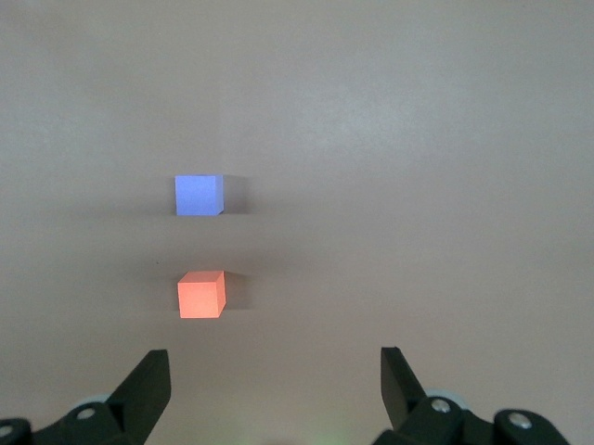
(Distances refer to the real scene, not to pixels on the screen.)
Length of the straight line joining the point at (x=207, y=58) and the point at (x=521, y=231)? 0.588 m.
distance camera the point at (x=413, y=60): 0.554 m.
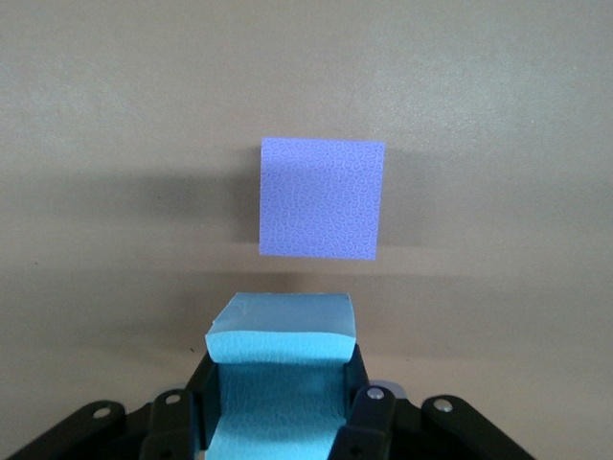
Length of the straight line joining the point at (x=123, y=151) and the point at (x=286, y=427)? 0.193 m.
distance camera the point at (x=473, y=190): 0.234 m.
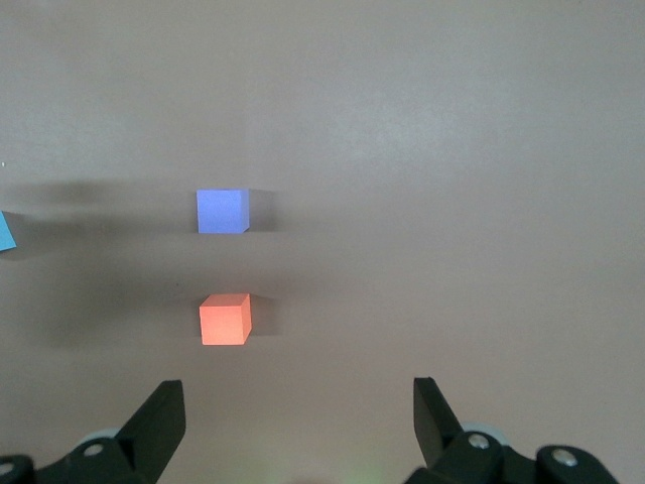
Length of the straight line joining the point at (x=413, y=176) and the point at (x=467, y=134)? 0.097 m.
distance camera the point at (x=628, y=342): 0.628 m.
